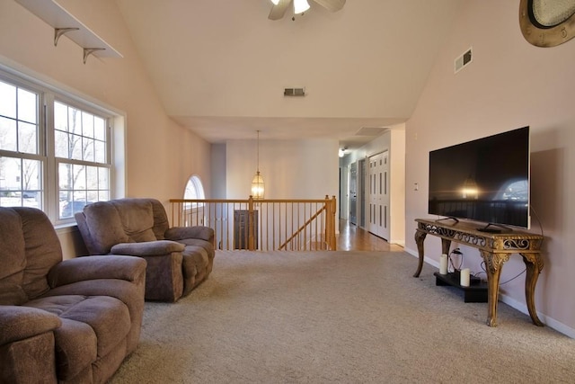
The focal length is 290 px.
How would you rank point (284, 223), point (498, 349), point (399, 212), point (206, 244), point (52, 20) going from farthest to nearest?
point (284, 223)
point (399, 212)
point (206, 244)
point (52, 20)
point (498, 349)

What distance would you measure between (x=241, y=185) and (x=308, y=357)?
5.78 metres

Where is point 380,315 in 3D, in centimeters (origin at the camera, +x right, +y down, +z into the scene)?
(80, 106, 254)

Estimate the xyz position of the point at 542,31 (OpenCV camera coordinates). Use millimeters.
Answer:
(2074, -1310, 2396)

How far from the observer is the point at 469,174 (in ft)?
9.39

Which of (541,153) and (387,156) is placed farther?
(387,156)

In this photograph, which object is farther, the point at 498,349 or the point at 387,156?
the point at 387,156

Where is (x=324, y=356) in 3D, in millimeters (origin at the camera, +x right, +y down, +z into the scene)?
(241, 1064, 1904)

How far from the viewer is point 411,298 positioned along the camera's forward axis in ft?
9.69

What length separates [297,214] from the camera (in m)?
7.16

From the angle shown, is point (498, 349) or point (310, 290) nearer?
point (498, 349)

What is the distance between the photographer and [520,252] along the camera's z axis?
90.1 inches

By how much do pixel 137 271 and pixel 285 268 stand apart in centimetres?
226

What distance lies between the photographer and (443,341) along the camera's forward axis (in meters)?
2.11

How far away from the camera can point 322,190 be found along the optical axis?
7.38 m

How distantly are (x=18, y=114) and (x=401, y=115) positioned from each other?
468 cm

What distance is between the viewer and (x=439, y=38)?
3793mm

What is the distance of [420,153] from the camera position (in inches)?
177

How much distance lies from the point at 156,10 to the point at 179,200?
2792 mm

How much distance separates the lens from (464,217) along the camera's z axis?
9.59 ft

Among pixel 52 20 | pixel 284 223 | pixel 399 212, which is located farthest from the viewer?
pixel 284 223

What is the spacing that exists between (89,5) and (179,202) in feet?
9.87

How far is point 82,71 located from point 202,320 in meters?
2.61
